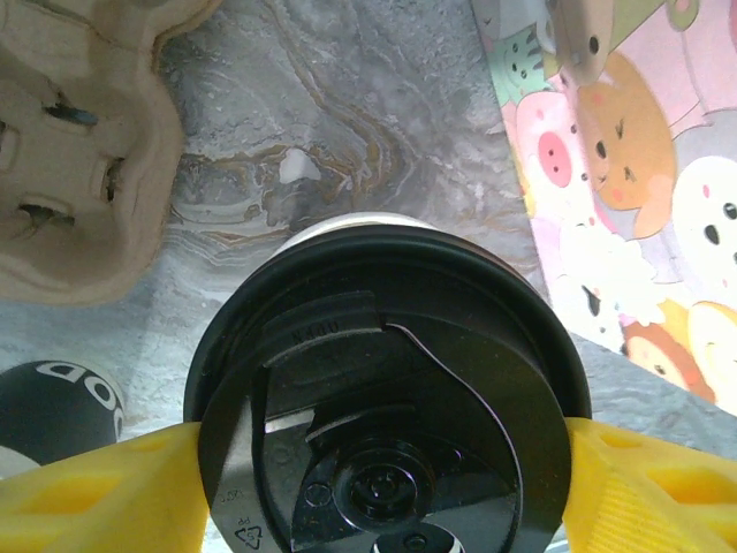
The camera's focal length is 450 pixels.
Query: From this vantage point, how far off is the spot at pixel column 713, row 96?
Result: 127 mm
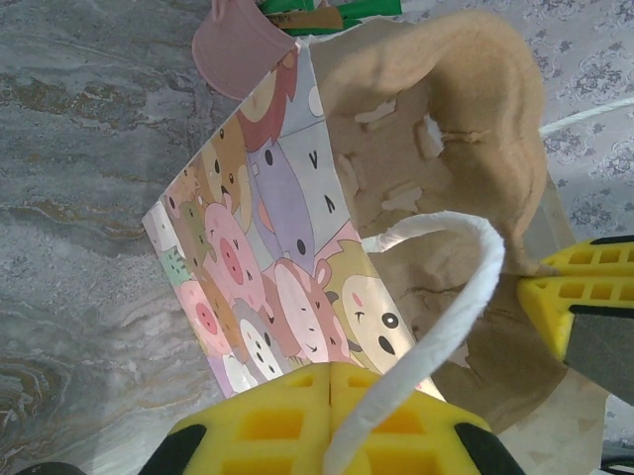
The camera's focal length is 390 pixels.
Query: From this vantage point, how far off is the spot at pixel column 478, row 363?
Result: 218 mm
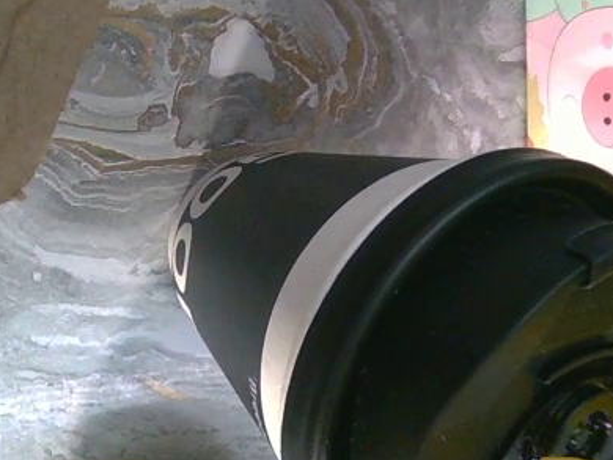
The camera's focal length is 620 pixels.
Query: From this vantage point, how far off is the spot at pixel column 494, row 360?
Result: 83 mm
